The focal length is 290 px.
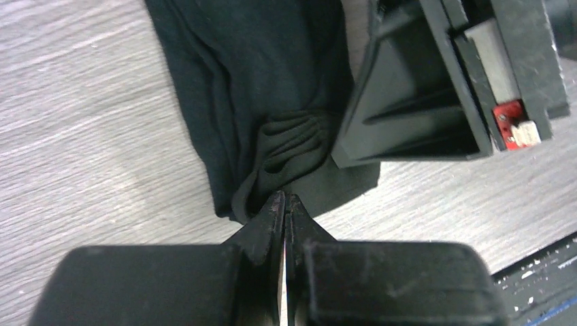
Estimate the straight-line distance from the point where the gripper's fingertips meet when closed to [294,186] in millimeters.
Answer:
26

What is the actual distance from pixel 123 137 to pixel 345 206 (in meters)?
0.14

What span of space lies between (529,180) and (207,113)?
0.26m

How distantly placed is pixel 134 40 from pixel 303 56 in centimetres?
9.1

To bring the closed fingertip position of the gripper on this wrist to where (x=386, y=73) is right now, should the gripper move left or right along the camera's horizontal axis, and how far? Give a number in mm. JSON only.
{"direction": "right", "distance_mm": 44}

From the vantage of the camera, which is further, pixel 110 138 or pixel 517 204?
pixel 517 204

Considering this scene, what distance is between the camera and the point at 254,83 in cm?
16.4

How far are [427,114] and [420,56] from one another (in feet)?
0.08

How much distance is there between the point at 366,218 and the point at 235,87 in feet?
0.41

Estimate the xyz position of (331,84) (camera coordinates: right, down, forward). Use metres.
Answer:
(0.025, -0.047, 0.172)

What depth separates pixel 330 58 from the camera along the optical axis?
0.561 ft

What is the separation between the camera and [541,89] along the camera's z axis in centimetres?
8.8

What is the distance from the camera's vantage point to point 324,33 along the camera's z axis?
169 mm

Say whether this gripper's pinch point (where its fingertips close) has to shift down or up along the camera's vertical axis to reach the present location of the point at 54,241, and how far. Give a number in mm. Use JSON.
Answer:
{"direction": "down", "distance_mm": 26}

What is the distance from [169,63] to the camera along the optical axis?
0.521ft

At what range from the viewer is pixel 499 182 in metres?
0.23

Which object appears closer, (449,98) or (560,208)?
(449,98)

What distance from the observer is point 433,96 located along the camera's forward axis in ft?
0.40

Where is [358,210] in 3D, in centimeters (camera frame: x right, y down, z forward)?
(4.9, 3.2, 20.7)

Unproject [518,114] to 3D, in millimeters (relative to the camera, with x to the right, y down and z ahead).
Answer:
(78, -17, 98)

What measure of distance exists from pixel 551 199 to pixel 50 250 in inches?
14.57

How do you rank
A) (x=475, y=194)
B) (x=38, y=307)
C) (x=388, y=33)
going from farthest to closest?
(x=475, y=194)
(x=388, y=33)
(x=38, y=307)

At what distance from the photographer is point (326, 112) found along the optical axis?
0.567 ft

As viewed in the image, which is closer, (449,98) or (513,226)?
(449,98)

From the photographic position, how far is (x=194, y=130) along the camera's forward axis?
167 mm

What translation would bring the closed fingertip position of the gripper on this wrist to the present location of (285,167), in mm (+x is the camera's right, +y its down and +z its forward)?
(1, -16, 22)

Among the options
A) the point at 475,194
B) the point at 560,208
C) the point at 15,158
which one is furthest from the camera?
the point at 560,208
